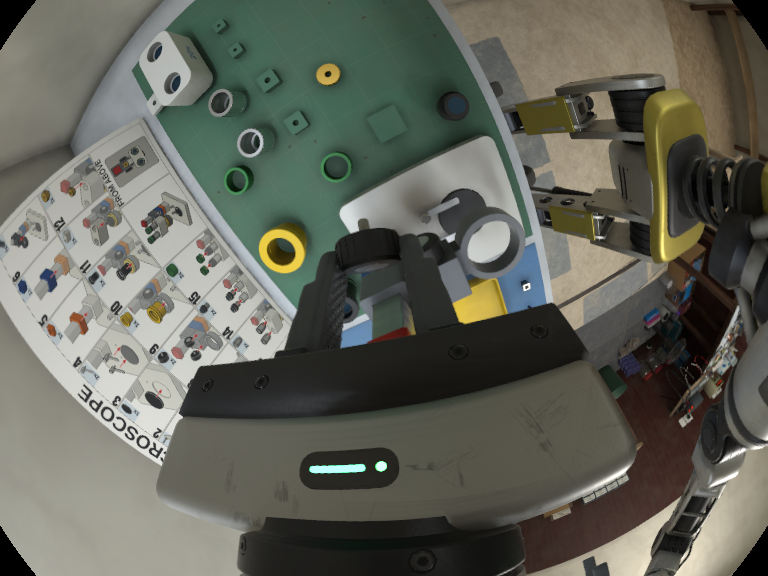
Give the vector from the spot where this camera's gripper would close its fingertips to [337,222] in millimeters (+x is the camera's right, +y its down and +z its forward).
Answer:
(-51, -65, 180)

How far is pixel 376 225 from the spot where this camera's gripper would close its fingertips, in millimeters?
171

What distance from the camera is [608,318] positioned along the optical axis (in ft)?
5.05

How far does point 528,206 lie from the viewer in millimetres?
323

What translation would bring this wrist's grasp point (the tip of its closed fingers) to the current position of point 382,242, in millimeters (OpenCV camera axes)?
(6, -5, -23)

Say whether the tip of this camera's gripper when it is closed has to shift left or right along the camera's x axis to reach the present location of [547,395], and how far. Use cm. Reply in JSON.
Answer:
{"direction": "right", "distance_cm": 3.9}

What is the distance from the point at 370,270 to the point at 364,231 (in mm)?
29

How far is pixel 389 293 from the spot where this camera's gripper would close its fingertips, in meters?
0.07

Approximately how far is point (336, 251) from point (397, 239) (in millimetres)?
32

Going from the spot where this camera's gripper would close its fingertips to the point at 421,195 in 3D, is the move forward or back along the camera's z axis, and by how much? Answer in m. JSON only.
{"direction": "forward", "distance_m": 0.142}

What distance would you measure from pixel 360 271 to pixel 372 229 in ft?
0.09

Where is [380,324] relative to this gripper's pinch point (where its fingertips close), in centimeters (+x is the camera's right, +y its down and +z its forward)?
(0.4, 4.4, 5.0)

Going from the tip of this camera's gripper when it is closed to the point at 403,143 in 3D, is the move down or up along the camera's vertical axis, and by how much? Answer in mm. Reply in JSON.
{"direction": "up", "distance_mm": 148}

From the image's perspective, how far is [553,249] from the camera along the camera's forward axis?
1.24 meters

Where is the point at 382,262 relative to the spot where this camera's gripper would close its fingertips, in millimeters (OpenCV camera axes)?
(6, 4, -17)

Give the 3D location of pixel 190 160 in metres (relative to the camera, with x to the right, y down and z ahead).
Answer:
(-0.257, -0.169, 0.269)

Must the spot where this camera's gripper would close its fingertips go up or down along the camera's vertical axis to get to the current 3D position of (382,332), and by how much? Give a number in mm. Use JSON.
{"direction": "down", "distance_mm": 49}

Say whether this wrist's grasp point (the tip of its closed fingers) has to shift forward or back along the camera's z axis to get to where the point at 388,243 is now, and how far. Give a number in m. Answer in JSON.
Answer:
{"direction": "back", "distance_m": 0.022}

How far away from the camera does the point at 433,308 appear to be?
0.299ft

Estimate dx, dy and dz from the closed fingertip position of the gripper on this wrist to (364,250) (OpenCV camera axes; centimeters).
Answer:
(-0.2, -0.1, -2.6)
